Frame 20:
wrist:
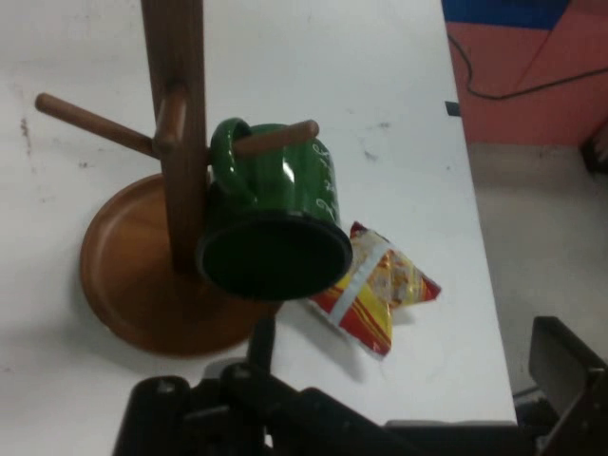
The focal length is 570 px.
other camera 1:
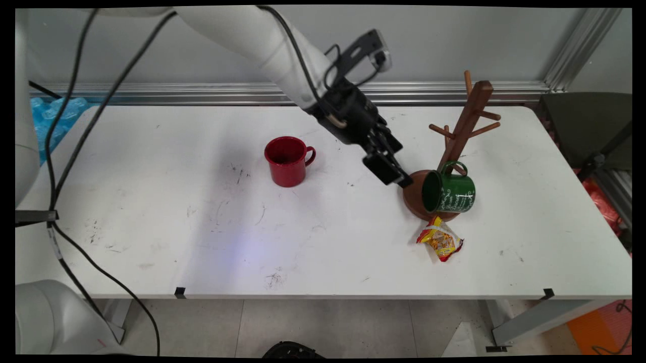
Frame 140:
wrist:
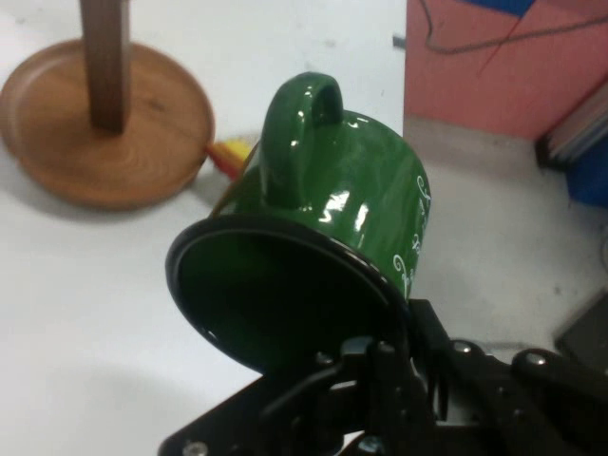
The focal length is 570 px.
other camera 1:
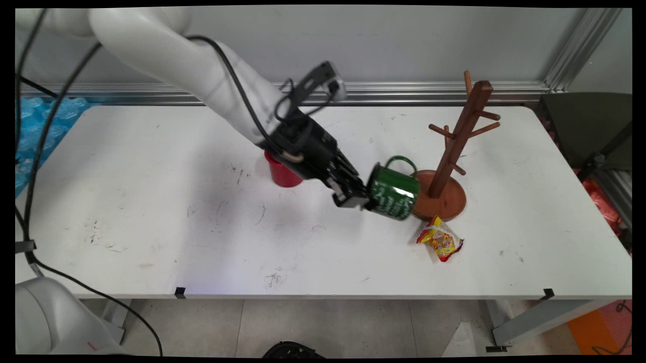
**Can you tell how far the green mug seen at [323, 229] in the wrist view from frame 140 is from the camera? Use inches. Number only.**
6.0

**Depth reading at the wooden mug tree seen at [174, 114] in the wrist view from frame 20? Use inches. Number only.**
8.5

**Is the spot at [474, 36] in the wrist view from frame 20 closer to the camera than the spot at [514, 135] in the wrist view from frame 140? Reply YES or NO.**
YES.

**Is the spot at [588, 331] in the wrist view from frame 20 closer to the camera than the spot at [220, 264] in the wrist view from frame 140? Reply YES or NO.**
NO.

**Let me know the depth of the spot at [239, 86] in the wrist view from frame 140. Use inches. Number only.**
19.6

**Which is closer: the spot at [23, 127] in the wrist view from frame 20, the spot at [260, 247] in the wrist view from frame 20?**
spot at [260, 247] in the wrist view from frame 20

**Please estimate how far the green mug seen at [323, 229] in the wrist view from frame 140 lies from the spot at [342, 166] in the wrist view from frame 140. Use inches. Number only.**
1.1

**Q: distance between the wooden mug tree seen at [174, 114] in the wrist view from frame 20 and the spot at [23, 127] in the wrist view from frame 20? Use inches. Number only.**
12.4

